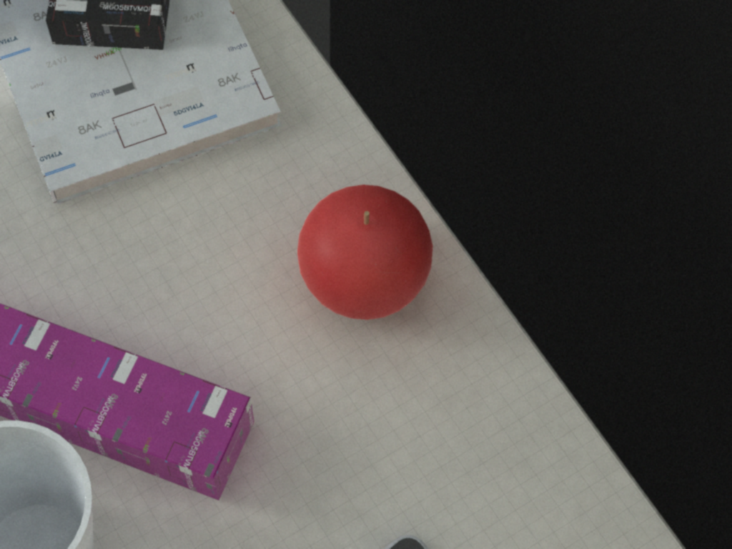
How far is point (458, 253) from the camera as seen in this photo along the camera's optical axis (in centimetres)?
81.9

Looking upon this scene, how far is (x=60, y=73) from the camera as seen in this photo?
0.848 m

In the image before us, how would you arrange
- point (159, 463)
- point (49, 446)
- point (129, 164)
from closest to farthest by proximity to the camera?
point (49, 446) < point (159, 463) < point (129, 164)

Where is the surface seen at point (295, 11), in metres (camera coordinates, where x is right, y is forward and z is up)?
(-0.094, 1.932, 0.352)

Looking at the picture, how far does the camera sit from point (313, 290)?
770mm

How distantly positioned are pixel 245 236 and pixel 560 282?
0.595 m

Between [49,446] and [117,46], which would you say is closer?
[49,446]

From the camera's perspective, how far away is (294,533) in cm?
74.6

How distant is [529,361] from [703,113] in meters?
0.284

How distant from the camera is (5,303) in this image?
800mm

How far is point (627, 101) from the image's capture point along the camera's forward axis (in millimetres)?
1069

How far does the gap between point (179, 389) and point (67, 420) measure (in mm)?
58

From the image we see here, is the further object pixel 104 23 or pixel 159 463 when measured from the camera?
pixel 104 23

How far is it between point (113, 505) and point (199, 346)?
0.099 meters

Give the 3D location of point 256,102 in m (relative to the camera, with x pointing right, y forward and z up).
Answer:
(-0.063, 0.842, 0.100)

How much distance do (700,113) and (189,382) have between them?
17.08 inches

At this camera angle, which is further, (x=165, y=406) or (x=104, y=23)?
(x=104, y=23)

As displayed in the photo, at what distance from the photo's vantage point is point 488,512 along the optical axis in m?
0.753

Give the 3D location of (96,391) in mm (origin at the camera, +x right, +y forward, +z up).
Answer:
(-138, 738, -60)

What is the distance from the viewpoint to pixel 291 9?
193.3cm

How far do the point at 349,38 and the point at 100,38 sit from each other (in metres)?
0.722

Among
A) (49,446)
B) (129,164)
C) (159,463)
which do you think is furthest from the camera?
(129,164)

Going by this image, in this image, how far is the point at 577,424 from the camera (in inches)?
30.53
